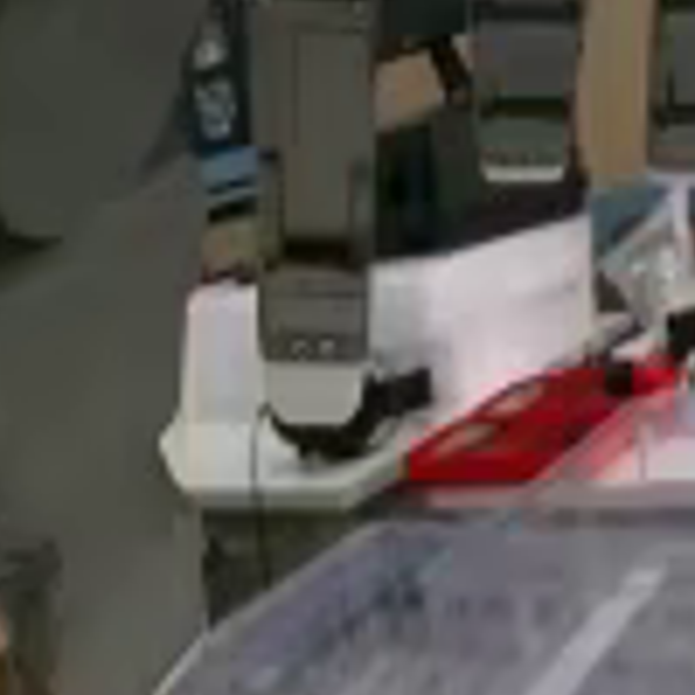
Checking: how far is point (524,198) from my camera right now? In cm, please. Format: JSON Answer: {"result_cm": 135}
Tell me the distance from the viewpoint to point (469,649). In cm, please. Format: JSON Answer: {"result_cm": 38}
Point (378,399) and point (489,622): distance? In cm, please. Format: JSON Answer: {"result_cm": 74}
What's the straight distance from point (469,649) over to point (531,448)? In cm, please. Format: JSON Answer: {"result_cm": 50}
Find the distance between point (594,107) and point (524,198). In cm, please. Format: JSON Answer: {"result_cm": 178}
